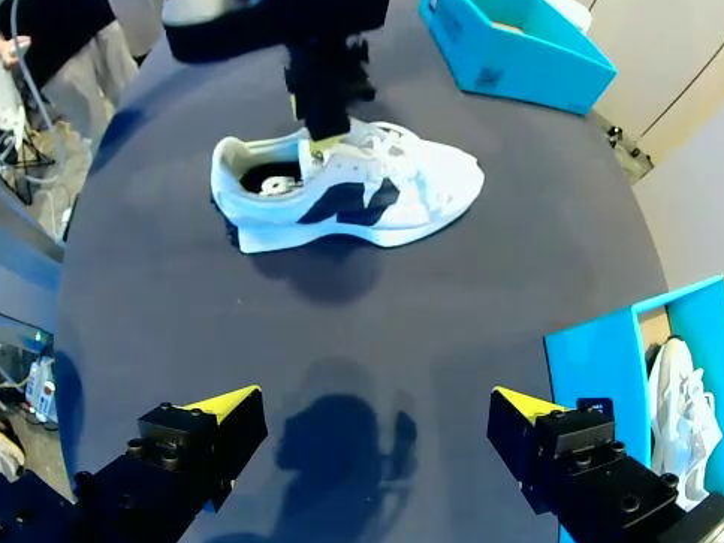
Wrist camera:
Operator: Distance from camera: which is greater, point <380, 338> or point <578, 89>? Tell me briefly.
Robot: Of point <380, 338> and point <578, 89>, the one farther from the camera is point <578, 89>.
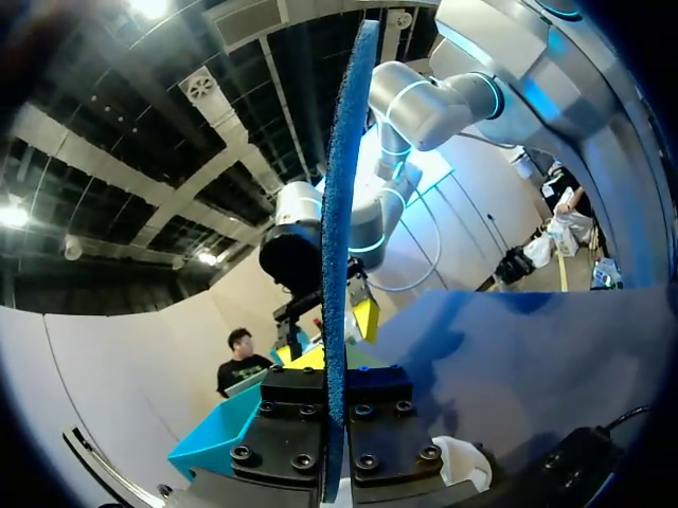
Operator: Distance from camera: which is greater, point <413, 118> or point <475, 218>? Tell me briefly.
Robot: Of point <413, 118> and point <475, 218>, the one farther from the camera is point <475, 218>.
